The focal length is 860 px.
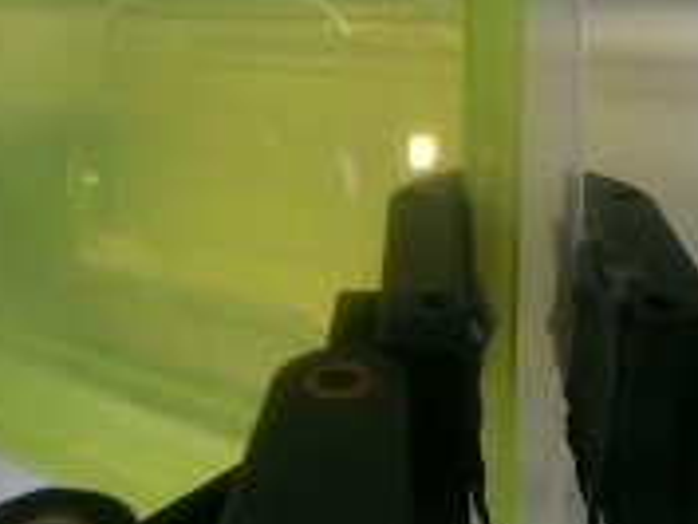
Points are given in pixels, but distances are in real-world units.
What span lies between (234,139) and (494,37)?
0.273 feet

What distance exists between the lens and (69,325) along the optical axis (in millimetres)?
189

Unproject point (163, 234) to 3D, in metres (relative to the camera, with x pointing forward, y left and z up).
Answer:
(0.176, 0.037, 0.006)

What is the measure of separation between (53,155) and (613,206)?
12.8 cm

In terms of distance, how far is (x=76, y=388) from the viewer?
0.616 ft

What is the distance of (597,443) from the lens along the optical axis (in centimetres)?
8.1

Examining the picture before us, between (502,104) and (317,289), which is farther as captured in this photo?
(317,289)

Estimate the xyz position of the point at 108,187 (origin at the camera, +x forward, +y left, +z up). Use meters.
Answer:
(0.179, 0.049, 0.016)

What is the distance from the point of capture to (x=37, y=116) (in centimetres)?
18.1

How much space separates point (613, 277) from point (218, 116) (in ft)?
0.339

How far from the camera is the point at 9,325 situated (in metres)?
0.194

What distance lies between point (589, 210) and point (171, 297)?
0.105 m

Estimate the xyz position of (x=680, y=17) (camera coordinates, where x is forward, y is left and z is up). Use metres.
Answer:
(0.162, -0.065, 0.048)

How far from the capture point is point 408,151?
14.2 centimetres

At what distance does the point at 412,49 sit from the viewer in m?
0.136

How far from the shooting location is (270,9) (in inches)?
5.97

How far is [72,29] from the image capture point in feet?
0.566

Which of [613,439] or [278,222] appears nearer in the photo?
[613,439]

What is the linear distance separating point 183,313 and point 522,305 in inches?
3.79

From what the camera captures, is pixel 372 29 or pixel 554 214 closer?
pixel 554 214

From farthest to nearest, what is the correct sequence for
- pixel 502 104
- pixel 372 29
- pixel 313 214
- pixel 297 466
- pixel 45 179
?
pixel 45 179 > pixel 313 214 > pixel 372 29 > pixel 502 104 > pixel 297 466

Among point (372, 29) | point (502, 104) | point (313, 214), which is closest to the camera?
point (502, 104)
